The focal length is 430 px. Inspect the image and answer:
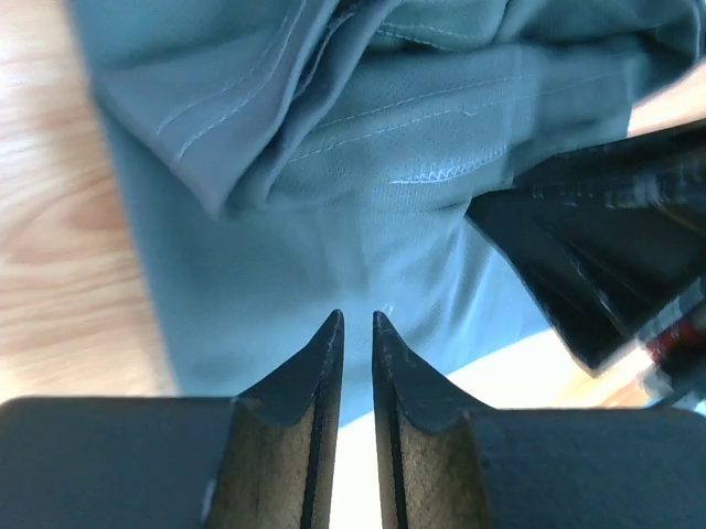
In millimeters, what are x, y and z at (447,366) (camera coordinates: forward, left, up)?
(226, -46, -52)

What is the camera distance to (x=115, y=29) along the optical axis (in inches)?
4.05

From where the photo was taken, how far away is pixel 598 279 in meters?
0.132

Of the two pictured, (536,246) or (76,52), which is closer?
(76,52)

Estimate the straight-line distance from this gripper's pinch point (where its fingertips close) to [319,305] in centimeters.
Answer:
2.5

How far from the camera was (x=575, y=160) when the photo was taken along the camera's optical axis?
158 millimetres

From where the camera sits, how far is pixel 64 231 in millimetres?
118

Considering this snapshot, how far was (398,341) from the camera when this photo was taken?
0.116 meters

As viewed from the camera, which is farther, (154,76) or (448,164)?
(448,164)

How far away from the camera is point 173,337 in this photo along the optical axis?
144 millimetres

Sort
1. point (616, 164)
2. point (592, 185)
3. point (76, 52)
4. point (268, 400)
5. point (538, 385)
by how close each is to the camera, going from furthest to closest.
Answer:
point (538, 385) > point (616, 164) > point (592, 185) > point (76, 52) > point (268, 400)

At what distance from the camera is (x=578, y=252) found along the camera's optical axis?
0.137 metres

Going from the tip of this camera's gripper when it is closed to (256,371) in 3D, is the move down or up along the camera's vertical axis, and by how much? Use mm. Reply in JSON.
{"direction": "down", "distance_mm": 20}

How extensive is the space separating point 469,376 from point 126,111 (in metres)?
0.217

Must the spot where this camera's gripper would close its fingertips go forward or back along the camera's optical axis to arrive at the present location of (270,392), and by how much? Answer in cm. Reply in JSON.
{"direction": "back", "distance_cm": 6.9}

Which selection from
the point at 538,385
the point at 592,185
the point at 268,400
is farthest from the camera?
the point at 538,385

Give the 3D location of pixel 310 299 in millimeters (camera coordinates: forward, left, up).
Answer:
(165, 19, -12)

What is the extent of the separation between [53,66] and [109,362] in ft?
0.293

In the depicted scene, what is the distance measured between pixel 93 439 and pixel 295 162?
0.110 m

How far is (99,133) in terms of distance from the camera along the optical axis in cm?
11.2

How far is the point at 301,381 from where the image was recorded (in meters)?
0.087

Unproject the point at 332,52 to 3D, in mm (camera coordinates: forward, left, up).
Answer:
(116, 8, 58)

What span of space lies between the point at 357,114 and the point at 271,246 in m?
0.053

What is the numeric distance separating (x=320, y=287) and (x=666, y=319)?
11.0 centimetres

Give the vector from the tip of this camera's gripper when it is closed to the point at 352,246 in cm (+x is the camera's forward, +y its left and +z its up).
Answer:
(1.3, 0.2, 2.8)

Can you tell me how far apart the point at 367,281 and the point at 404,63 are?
8.1 centimetres

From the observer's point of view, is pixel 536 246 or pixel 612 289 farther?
pixel 536 246
